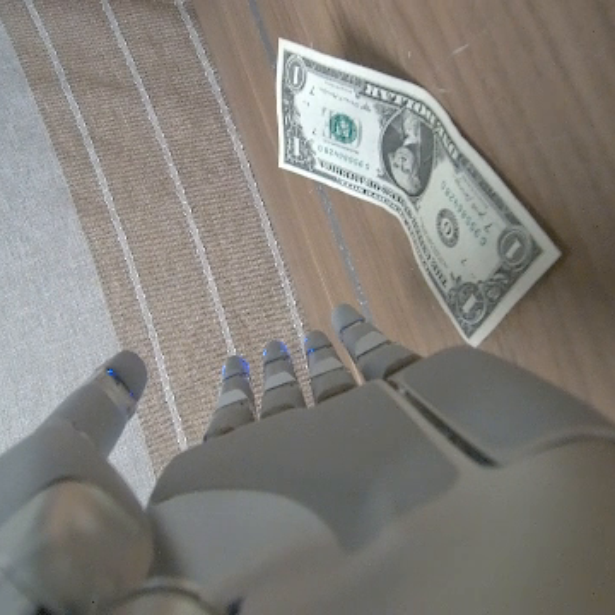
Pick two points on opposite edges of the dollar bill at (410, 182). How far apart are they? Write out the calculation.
Physical span: about 14.7 cm
Endpoints: (278, 59), (527, 291)
Span in the image = sqrt((527 - 278)^2 + (291 - 59)^2) = 340 px
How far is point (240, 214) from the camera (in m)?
0.59
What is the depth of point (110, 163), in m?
0.59
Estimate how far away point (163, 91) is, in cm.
59.7
